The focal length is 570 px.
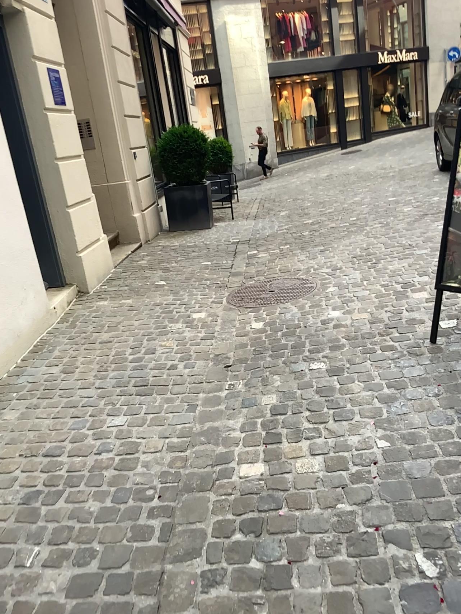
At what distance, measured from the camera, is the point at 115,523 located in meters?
2.06

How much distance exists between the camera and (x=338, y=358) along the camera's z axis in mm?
2940

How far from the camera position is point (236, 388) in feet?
9.38

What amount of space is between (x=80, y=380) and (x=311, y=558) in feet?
5.99

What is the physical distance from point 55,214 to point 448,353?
3259 millimetres

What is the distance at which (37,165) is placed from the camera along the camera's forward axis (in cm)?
443

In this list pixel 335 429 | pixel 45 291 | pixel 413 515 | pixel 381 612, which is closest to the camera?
pixel 381 612

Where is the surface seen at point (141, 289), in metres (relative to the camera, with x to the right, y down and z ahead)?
(-0.73, -0.15, 4.73)

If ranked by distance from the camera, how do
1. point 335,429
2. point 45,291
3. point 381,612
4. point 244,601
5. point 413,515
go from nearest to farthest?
point 381,612 → point 244,601 → point 413,515 → point 335,429 → point 45,291

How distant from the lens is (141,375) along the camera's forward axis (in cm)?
316

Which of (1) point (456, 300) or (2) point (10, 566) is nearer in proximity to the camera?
(2) point (10, 566)

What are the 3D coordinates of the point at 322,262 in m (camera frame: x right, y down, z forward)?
(0.76, -0.37, 4.70)

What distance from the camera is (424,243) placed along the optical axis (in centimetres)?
465

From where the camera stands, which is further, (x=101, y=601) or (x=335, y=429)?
(x=335, y=429)

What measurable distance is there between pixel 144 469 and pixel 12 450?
2.18 ft

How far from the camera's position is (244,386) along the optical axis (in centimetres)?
287

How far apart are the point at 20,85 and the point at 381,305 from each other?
9.94 ft

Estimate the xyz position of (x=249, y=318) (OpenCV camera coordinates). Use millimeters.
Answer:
(126, 78, 3768)

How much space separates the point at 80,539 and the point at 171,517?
12.7 inches

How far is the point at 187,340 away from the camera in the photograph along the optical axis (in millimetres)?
3568

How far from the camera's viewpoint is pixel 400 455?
2098 millimetres

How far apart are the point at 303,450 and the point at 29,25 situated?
3827 millimetres

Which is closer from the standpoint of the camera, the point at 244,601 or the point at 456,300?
the point at 244,601
